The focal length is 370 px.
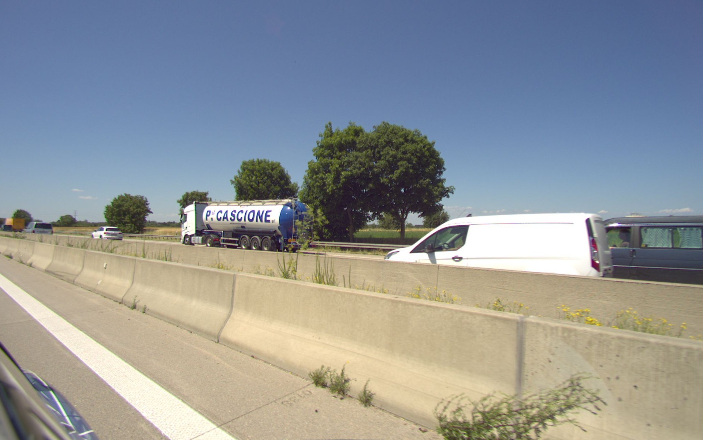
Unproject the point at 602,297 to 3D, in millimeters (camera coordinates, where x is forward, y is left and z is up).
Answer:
(3971, -2784, -827)

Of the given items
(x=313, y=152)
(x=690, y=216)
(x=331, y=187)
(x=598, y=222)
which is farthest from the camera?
(x=313, y=152)

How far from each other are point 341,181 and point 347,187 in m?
3.97

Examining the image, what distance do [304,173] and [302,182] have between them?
8.63ft

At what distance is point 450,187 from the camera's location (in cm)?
3006

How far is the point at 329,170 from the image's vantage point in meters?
31.9

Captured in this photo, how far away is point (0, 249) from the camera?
19.7 m

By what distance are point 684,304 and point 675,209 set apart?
3061 mm

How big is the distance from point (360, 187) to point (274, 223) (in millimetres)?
12309

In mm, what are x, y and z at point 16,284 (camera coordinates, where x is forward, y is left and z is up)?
(9144, 8242, -1602)

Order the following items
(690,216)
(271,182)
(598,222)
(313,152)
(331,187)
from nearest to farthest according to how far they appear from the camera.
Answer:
(690,216)
(598,222)
(331,187)
(313,152)
(271,182)

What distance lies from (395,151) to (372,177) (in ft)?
8.80

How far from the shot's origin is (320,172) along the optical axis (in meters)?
32.7

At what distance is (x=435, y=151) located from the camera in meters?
29.7

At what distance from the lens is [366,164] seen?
28.8 m

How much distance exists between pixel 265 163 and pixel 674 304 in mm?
41908

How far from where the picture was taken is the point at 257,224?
25.7 metres

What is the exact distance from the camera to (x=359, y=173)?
98.1ft

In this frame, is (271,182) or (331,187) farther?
(271,182)

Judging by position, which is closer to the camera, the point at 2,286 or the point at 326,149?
the point at 2,286

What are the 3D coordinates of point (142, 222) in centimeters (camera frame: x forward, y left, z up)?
(7129, 3976, -75)

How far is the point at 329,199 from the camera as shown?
35.4 meters

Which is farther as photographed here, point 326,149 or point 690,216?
point 326,149
